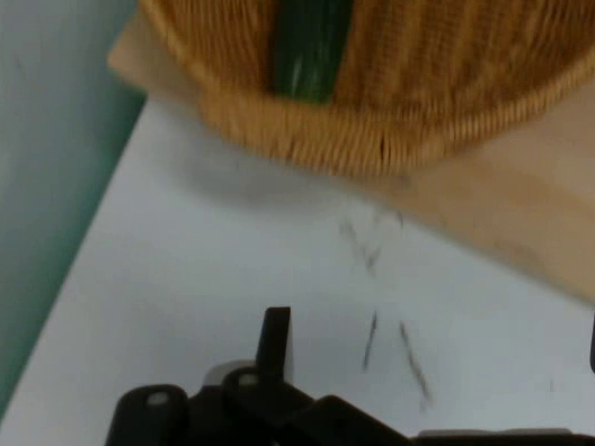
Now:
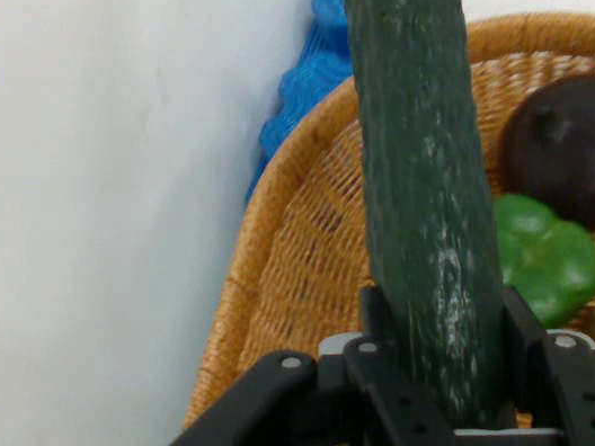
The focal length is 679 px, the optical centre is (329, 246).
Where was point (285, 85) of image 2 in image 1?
out of view
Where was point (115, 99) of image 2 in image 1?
out of view
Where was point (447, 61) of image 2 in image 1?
out of view
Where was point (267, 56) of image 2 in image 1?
out of view
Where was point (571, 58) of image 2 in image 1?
out of view
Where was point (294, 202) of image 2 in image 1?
out of view
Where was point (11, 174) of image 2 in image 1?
out of view
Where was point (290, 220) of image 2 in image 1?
out of view
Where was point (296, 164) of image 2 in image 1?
out of view
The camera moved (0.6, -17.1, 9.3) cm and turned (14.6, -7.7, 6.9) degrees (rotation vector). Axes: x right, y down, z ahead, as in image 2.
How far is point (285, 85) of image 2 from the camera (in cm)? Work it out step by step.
Match in image 1: out of view, so can't triangulate
Depth ≈ 57.3 cm
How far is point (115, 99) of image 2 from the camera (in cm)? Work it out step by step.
Match in image 1: out of view, so can't triangulate
Depth ≈ 41.3 cm
